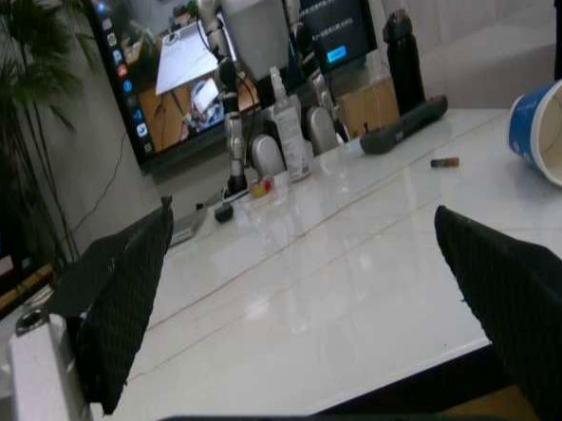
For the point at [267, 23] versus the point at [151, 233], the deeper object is the point at [267, 23].
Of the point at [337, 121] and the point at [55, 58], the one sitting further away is the point at [55, 58].
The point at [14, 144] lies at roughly 220 cm from the camera.
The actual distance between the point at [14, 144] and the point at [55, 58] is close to 58 cm.
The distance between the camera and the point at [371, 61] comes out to 227 cm.
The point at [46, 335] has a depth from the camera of 6 cm.
